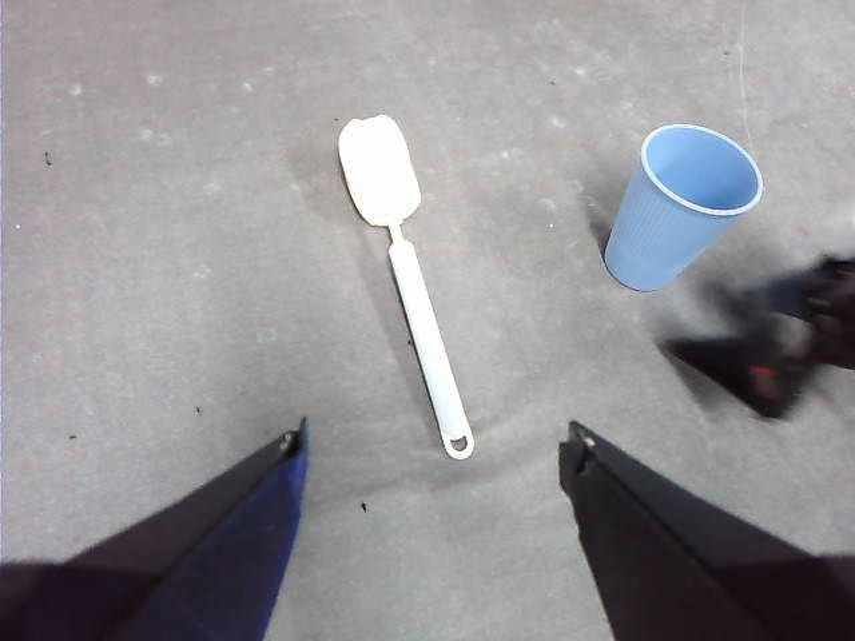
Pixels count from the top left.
### Is the cup brush @ (x=408, y=286) positioned to the left or right of the gripper in this frame? Tell me briefly.
Left.

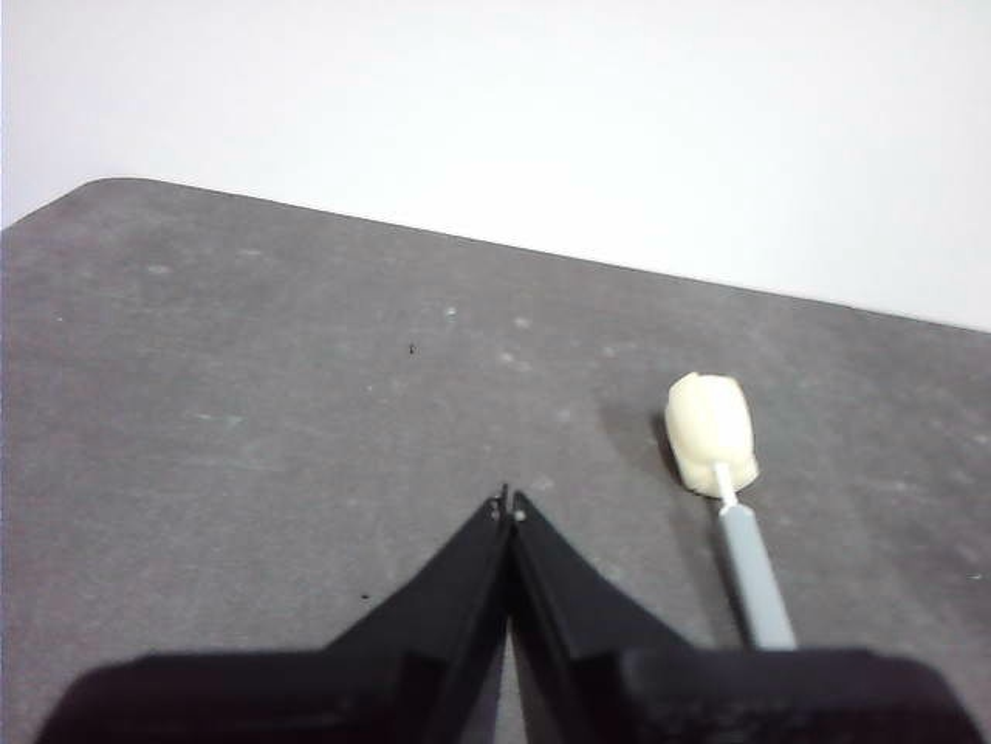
### Is the cup brush @ (x=716, y=467) positioned to the left or right of the gripper in this frame? Tell me briefly.
Right.

